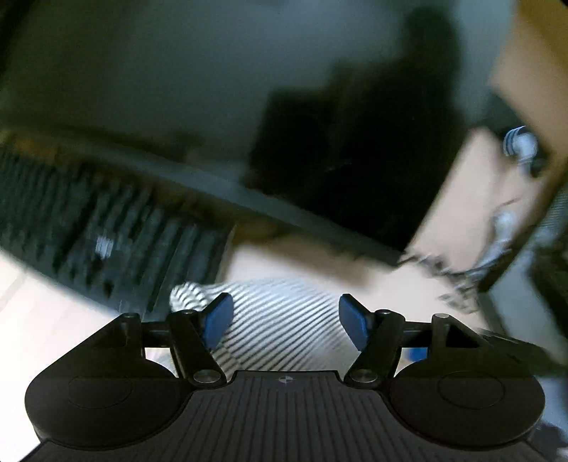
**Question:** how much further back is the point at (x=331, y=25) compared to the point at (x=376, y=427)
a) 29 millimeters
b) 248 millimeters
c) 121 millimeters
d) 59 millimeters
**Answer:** c)

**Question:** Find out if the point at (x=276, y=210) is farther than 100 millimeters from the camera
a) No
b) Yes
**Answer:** b)

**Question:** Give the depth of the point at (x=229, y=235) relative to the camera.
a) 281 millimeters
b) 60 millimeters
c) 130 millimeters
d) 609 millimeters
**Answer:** a)

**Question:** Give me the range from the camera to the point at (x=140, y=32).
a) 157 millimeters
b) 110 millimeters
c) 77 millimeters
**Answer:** a)

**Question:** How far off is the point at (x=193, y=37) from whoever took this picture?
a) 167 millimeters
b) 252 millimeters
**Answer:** a)

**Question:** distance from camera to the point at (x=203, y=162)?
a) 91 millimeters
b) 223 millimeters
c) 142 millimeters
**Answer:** b)

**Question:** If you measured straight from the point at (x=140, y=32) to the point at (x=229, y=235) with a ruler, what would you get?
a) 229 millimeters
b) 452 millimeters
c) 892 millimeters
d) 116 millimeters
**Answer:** a)

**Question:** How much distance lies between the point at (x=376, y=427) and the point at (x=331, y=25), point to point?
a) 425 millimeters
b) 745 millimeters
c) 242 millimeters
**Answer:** c)

